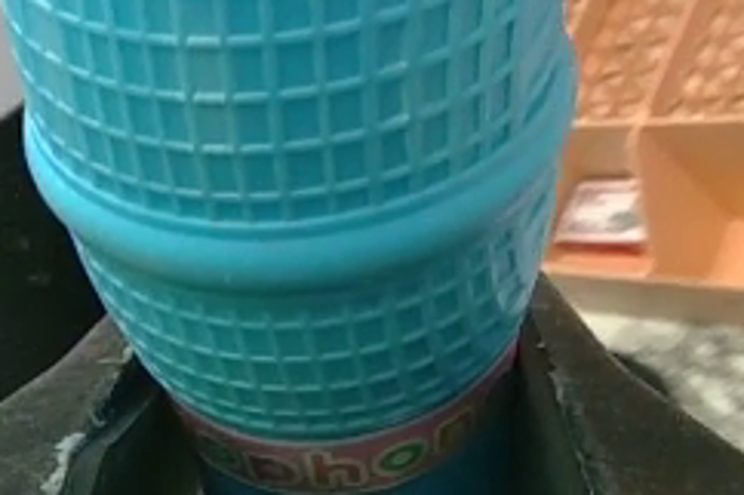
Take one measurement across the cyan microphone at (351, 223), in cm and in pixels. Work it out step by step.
True size ≈ 3.7 cm
Edge pixels: (81, 257), (551, 198)
Size in the image = √((551 - 81)² + (257 - 198)²) = 474 px
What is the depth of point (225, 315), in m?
0.091
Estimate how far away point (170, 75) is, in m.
0.079
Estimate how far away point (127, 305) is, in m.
0.097
